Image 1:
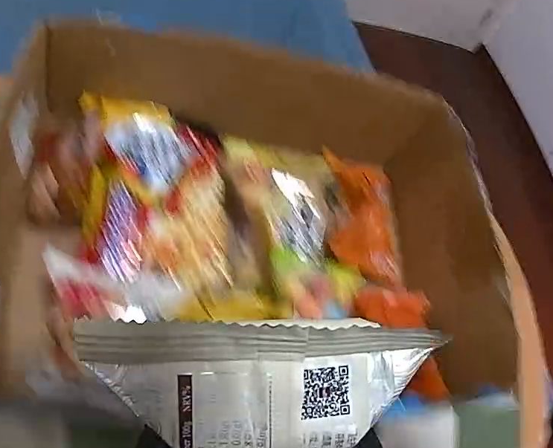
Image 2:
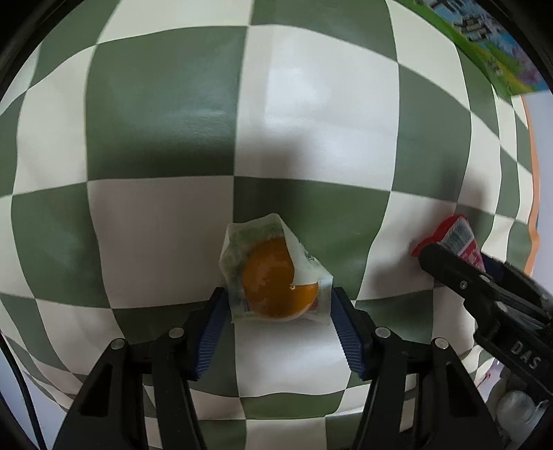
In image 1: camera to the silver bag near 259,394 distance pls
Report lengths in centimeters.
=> 9.9
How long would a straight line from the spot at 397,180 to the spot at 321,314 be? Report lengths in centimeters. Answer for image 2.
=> 9.1
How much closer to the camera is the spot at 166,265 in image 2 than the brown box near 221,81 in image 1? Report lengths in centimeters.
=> 23.5
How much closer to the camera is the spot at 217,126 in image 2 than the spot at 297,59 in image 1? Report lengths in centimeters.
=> 23.8
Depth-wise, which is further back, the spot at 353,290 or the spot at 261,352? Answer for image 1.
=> spot at 353,290
